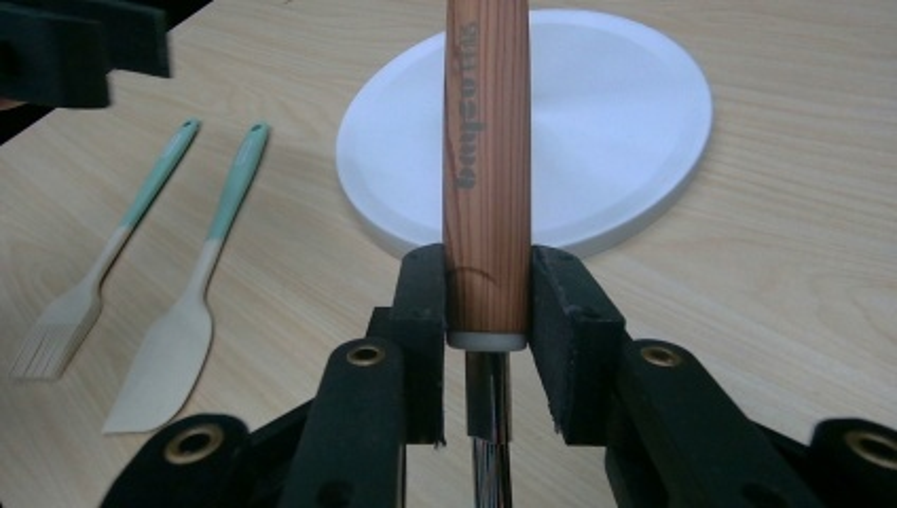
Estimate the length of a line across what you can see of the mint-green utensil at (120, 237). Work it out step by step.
Physical span ≈ 19.6 cm
Opposite edges: (28, 377), (198, 122)
Span in pixels = √((198 - 28)² + (377 - 122)²) = 306 px
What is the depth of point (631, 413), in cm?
6.4
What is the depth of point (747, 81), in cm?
25.2
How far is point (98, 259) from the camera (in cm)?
27.7
